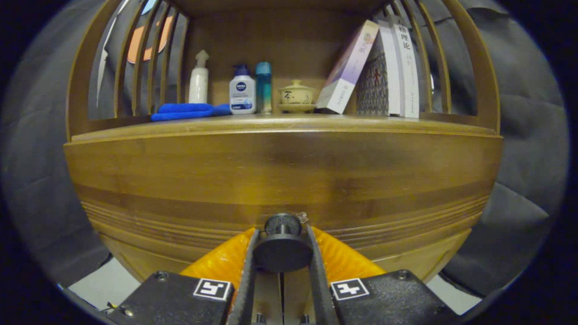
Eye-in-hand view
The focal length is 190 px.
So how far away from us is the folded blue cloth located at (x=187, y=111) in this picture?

312 mm.

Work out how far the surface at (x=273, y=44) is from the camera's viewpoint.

402 mm.

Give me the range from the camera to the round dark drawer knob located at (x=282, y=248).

100 mm.

